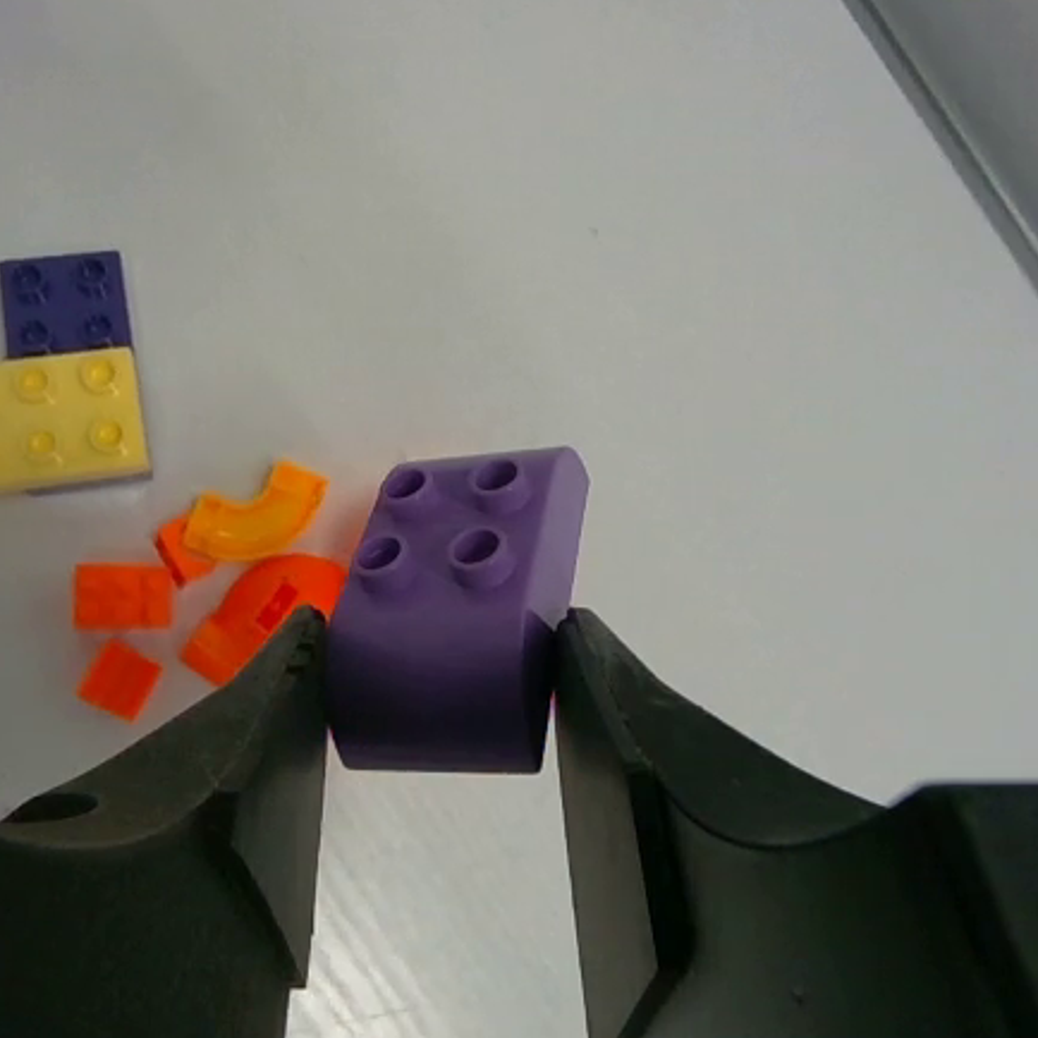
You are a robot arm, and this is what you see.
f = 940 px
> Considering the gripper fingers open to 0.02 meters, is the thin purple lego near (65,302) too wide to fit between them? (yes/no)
yes
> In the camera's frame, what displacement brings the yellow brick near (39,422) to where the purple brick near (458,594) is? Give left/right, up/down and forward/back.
right 0.104 meters / down 0.032 meters / back 0.096 meters
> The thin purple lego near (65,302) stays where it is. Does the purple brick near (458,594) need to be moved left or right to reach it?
left
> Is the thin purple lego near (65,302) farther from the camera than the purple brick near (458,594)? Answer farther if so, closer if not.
farther
